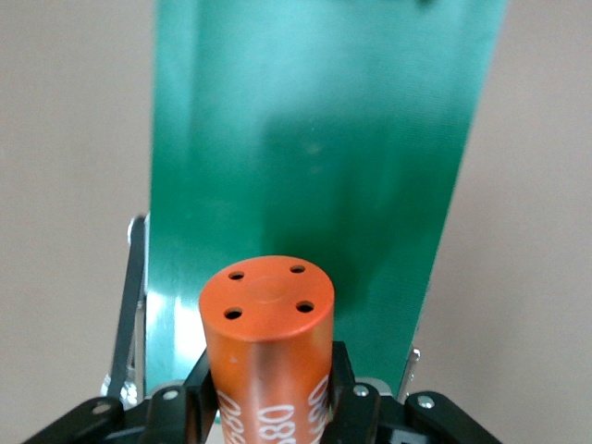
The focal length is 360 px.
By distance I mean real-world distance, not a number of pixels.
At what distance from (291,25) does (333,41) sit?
0.064 ft

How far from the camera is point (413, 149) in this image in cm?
16.3

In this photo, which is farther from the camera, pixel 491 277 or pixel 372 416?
pixel 491 277

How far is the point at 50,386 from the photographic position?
1.022 feet

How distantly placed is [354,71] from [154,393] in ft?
0.486

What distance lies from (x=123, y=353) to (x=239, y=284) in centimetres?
14.7

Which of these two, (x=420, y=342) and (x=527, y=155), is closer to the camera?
(x=527, y=155)

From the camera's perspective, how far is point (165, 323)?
0.204 meters

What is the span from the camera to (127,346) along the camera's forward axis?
0.225 metres

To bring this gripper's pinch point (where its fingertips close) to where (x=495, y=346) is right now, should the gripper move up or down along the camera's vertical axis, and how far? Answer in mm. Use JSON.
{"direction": "down", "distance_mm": 28}

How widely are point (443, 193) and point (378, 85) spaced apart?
5.8cm

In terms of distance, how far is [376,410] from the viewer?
10.6 cm

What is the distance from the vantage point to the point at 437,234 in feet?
0.568

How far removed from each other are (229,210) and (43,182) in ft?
0.559

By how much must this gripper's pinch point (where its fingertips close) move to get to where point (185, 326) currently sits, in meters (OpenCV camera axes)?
(-0.054, -0.005, 0.039)

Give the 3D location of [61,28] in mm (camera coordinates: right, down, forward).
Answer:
(-153, -127, 229)

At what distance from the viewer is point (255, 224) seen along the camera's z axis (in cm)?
18.3

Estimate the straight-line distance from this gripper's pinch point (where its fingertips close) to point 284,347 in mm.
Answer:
65

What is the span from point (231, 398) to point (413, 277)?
10.7 centimetres

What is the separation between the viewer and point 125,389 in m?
0.228

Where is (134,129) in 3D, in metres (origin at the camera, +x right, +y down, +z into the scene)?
(-0.112, -0.066, 0.243)

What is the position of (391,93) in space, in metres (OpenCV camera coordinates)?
(0.041, -0.059, 0.158)

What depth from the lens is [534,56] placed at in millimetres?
211

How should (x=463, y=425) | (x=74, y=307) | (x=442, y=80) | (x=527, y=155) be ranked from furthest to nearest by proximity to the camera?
(x=74, y=307), (x=527, y=155), (x=442, y=80), (x=463, y=425)

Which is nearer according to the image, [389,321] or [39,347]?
[389,321]

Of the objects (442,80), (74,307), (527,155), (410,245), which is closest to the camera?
(442,80)

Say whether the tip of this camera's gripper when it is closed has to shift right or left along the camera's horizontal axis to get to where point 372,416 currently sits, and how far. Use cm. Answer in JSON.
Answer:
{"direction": "right", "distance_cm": 3.1}
